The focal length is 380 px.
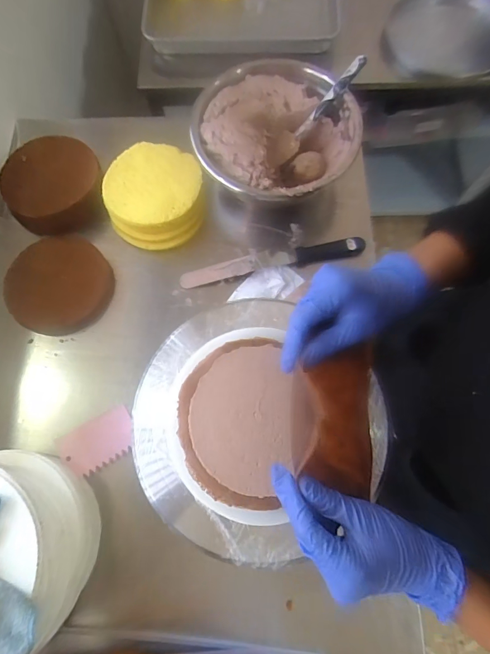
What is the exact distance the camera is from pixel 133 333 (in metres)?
0.625

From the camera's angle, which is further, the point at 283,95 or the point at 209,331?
the point at 283,95

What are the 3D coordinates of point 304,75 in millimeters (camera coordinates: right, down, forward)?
(103, -434, 652)

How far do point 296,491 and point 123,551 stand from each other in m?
0.412

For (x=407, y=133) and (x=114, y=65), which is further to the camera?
(x=114, y=65)

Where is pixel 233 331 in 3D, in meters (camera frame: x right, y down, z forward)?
(-0.015, 0.005, 0.479)

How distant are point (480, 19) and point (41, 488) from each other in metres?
1.208

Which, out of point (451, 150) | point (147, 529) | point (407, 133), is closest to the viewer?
point (147, 529)

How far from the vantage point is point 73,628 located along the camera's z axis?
0.503 m

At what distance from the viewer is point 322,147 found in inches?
27.06

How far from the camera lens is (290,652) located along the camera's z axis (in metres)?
0.487

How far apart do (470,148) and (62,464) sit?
1694 mm

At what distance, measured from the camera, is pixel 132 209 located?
0.613 meters

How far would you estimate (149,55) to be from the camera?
81.0 cm

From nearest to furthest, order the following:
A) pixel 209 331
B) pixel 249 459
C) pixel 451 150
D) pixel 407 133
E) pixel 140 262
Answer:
pixel 249 459 → pixel 209 331 → pixel 140 262 → pixel 407 133 → pixel 451 150

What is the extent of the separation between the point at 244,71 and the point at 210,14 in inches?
17.09

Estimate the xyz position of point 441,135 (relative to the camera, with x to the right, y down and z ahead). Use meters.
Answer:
(0.525, -0.512, 1.018)

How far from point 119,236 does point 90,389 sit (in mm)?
264

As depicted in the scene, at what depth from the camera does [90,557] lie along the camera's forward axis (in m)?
0.512

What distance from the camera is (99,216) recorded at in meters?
0.669

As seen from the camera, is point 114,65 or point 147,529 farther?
point 114,65

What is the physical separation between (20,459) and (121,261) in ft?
1.101

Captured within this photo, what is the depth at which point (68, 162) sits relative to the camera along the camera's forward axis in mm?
636
